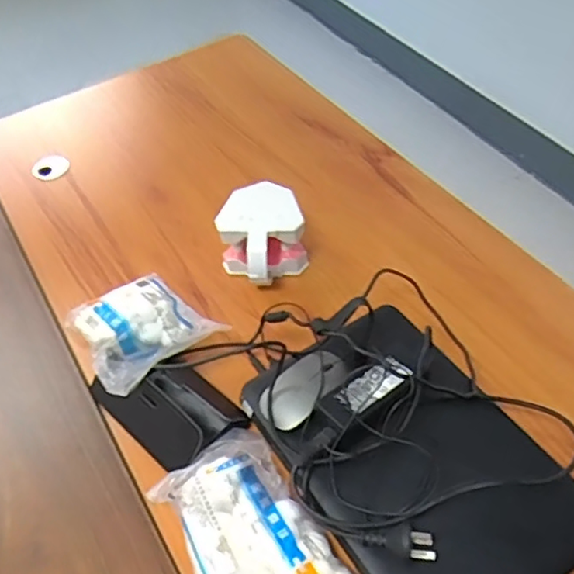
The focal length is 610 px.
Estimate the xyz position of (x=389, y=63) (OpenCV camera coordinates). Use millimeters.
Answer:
(434, -943, 2562)

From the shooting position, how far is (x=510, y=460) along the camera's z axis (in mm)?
609

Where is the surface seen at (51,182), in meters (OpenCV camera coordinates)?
(-0.394, -0.175, 1.015)

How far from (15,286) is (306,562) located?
559 millimetres

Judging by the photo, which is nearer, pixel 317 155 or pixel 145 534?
pixel 145 534

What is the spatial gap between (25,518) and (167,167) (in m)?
0.609

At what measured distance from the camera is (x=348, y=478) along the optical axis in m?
0.595

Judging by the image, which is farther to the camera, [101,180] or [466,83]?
[466,83]

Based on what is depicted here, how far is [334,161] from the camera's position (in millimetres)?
1009

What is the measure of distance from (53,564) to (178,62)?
981 mm

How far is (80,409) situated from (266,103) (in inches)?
26.55

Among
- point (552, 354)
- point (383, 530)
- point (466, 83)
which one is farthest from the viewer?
point (466, 83)

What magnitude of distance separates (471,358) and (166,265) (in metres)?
0.437

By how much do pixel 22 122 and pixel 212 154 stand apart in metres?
0.375

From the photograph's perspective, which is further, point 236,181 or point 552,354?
point 236,181

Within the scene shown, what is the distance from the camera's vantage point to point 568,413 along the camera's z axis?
0.685 meters

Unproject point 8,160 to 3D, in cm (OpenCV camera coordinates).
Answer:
(-48.6, -22.1, 105.7)

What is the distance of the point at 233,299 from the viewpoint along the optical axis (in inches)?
32.41

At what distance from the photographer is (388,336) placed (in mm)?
706

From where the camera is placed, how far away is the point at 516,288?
79.7 cm

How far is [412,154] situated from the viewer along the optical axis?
2455 millimetres

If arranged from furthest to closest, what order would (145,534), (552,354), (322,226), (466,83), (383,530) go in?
(466,83) > (322,226) > (552,354) > (145,534) > (383,530)

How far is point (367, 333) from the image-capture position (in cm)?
65.8
